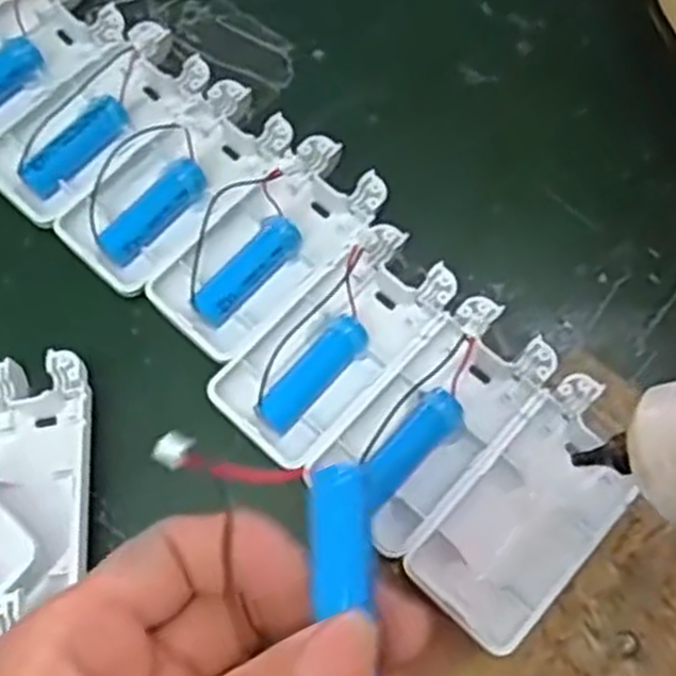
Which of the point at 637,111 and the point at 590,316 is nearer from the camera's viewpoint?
the point at 590,316

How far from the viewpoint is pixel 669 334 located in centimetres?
31.5

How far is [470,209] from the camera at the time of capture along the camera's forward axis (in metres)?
0.336

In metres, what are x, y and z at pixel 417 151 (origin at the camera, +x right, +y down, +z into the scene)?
(0.033, -0.077, 0.343)

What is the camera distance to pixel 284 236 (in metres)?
0.314

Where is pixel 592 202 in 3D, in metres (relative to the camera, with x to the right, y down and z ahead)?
(0.104, -0.055, 0.337)

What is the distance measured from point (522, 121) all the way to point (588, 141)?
0.094 ft

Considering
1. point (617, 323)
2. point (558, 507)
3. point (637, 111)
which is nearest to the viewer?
point (558, 507)

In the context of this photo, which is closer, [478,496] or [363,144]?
[478,496]

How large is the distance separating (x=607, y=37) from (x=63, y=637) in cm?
31.7

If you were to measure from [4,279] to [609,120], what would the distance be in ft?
0.839

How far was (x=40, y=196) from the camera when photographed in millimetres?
328

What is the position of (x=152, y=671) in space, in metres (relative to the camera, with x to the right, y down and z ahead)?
(-0.041, 0.074, 0.185)

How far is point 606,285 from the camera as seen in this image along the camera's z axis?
1.057 feet

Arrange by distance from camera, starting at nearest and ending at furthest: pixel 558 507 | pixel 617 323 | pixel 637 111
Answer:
pixel 558 507 < pixel 617 323 < pixel 637 111

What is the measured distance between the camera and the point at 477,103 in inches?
13.79

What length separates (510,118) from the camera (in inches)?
13.76

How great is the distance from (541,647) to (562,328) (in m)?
0.115

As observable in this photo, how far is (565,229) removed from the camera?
333mm

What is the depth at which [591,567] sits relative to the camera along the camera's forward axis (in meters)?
0.285

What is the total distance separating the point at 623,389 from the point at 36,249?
0.232m

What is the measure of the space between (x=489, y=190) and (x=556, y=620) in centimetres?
16.8

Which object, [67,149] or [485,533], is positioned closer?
[485,533]
